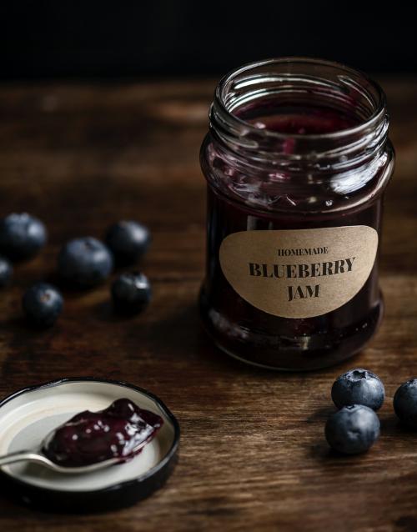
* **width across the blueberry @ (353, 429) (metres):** 0.018
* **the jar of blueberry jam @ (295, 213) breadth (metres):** 0.058
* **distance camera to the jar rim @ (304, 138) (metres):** 0.422
